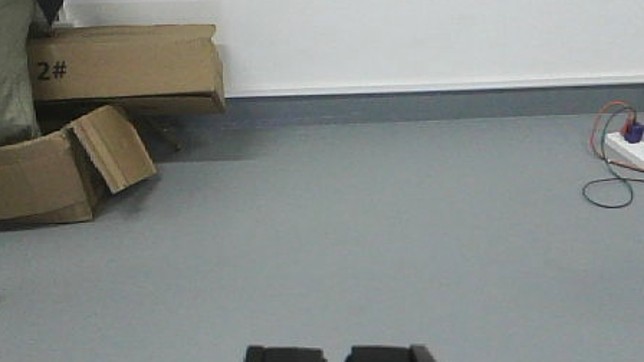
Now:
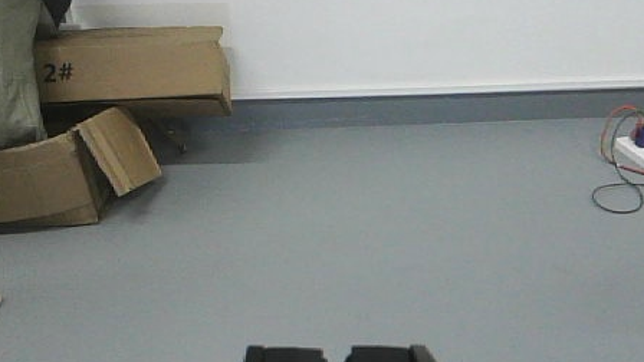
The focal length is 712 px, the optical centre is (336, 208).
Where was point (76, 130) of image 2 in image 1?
[70, 127]
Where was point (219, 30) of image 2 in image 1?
[212, 28]
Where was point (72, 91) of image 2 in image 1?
[66, 89]
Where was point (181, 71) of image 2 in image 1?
[175, 68]
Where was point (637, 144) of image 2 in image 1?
[627, 140]
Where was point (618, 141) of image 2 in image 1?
[609, 137]
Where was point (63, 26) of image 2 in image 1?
[57, 24]
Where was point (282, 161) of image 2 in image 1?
[276, 158]
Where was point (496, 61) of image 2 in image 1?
[488, 57]
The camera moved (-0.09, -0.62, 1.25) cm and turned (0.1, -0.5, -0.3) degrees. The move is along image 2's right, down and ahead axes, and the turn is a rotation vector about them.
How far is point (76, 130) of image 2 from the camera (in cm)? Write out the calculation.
Match in image 1: (70, 127)
Lens distortion: small
Corrected for the turn = (70, 127) rotated by (-0.1, 0.5, 0.3) degrees = (78, 127)
Disparity in y = 127 - 130 = -3 px, too small to triangulate
Depth by eye ≈ 178.1 cm
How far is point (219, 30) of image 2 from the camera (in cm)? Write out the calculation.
Match in image 1: (212, 28)
Lens distortion: small
Corrected for the turn = (212, 28) rotated by (-0.1, 0.5, 0.3) degrees = (219, 29)
Disparity in y = 29 - 30 = -1 px, too small to triangulate
Depth by eye ≈ 208.0 cm
